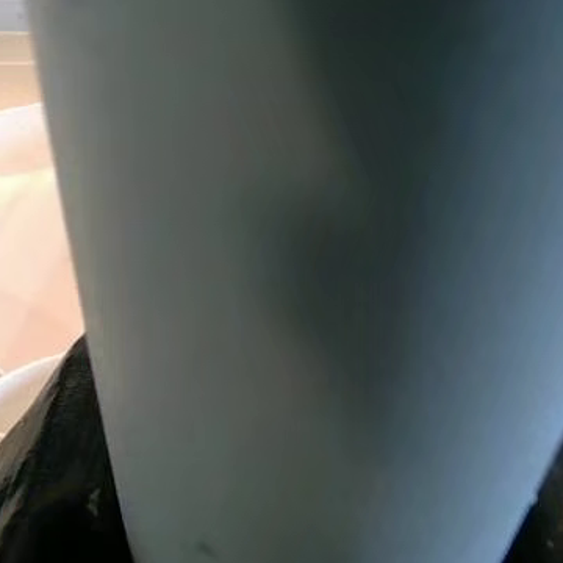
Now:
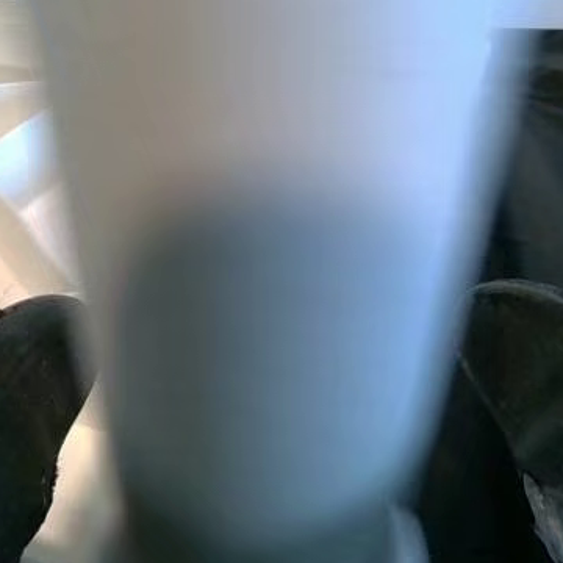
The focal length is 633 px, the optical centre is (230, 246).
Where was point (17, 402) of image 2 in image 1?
on the gripper
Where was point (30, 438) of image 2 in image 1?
on the gripper
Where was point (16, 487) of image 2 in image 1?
on the gripper
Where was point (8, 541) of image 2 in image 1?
on the gripper
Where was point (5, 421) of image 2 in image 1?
on the gripper
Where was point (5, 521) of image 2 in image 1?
on the gripper
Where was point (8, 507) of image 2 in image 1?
on the gripper
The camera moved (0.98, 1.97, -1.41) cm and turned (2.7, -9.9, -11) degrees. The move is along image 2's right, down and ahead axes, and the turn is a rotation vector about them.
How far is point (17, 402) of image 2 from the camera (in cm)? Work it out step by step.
Same point in image 1: it moves with the camera, so can't triangulate
Depth by eye ≈ 7.3 cm
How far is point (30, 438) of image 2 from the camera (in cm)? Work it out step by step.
Same point in image 1: it moves with the camera, so can't triangulate
Depth by eye ≈ 7.3 cm
